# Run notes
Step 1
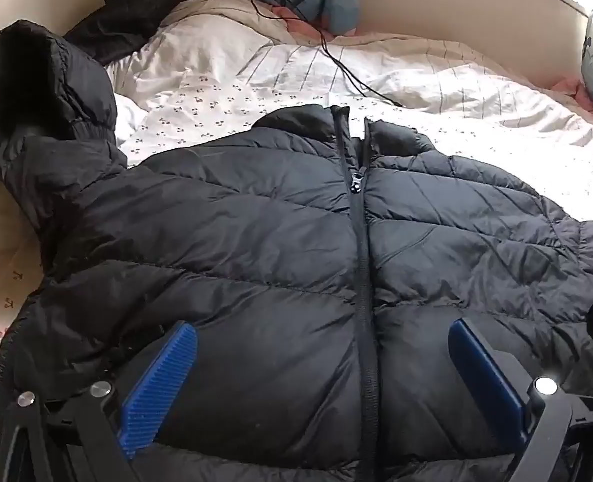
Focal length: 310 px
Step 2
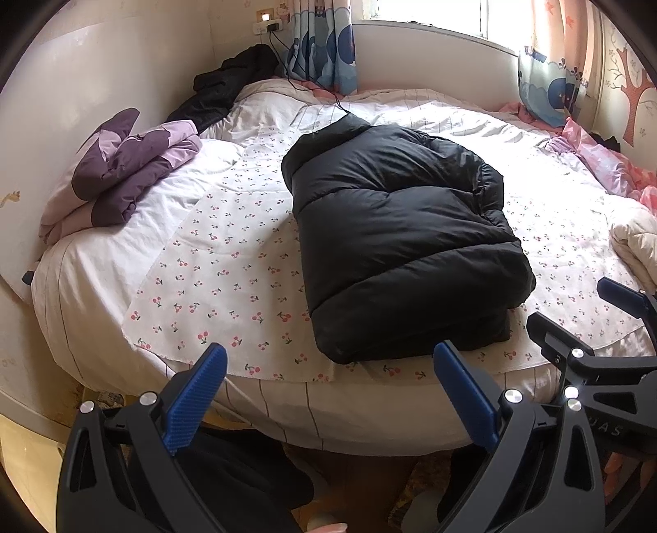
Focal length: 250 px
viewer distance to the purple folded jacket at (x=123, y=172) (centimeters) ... 30.5
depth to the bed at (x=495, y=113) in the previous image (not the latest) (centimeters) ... 53.3
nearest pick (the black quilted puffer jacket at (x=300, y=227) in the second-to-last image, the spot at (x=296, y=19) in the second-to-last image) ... black quilted puffer jacket at (x=300, y=227) in the second-to-last image
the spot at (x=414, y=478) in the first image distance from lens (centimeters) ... 10.9
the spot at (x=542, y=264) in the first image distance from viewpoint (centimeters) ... 23.8
